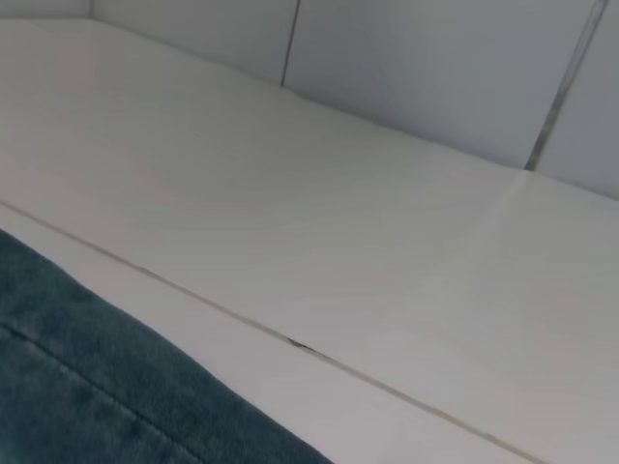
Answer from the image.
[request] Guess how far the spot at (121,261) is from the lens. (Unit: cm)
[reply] 36.5
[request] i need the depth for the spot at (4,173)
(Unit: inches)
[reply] 17.5
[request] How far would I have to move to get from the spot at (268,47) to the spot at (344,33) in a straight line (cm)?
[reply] 12.0
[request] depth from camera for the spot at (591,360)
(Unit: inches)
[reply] 15.5
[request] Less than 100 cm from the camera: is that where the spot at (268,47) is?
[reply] yes
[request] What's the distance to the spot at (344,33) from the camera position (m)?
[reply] 0.806
